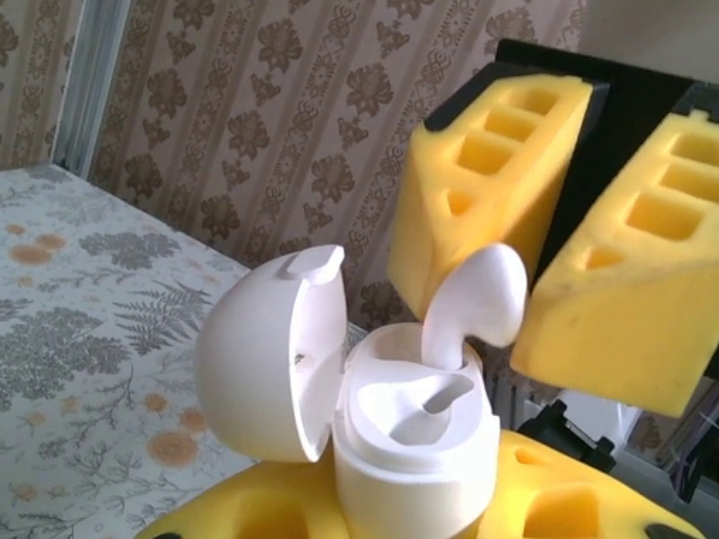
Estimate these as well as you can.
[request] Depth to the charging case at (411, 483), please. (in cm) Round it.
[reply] 6 cm
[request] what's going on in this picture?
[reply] yellow gripper fingers are around an open white earbud case with one earbud sticking out, with a floral-patterned surface and patterned wallpaper behind it.
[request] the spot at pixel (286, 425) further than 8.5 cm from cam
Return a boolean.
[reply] False
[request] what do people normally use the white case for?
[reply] it's used to store and charge wireless earbuds.
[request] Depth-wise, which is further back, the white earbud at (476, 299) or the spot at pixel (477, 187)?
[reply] The spot at pixel (477, 187)
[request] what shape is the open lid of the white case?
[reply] it's a rounded dome, kind of like half an egg.
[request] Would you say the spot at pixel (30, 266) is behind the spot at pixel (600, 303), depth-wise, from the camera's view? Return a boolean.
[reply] True
